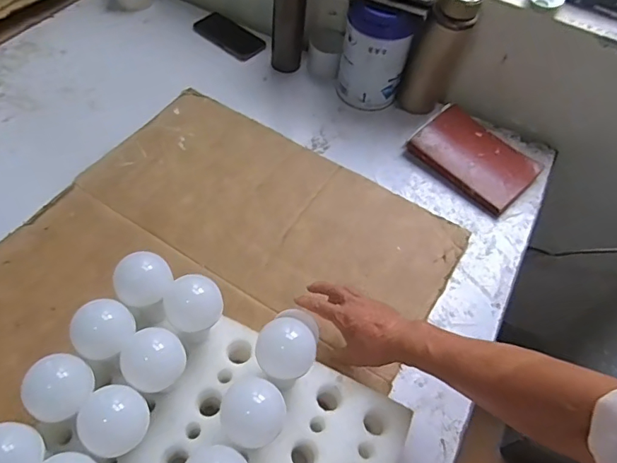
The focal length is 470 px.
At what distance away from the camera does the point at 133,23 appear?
1046 mm

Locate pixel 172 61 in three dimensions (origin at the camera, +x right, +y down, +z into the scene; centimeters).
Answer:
(-28.9, -35.9, 100.2)

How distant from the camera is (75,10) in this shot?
3.575ft

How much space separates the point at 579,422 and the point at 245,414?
0.948ft

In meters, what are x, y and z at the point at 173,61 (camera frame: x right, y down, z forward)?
(-0.288, -0.361, 1.004)

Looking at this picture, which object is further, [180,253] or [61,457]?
[180,253]

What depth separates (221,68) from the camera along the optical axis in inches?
39.85

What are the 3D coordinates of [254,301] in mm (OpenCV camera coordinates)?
(-81, 104, 694)

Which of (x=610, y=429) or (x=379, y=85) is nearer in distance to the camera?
(x=610, y=429)

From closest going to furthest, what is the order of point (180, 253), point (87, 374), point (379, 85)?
1. point (87, 374)
2. point (180, 253)
3. point (379, 85)

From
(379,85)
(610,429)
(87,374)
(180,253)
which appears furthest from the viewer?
(379,85)

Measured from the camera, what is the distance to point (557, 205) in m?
1.005

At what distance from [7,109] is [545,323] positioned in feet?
4.505

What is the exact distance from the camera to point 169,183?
31.96 inches

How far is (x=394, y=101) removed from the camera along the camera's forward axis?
972mm

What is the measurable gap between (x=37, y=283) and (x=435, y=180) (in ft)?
2.232

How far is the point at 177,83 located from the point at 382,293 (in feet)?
2.006

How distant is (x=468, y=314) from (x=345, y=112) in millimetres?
463

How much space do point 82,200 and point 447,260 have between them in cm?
61.0

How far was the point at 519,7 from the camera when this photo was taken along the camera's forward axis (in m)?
0.809

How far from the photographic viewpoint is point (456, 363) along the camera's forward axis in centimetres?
48.1

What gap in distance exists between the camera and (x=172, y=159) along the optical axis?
843 mm

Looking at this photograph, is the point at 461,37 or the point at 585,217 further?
the point at 585,217
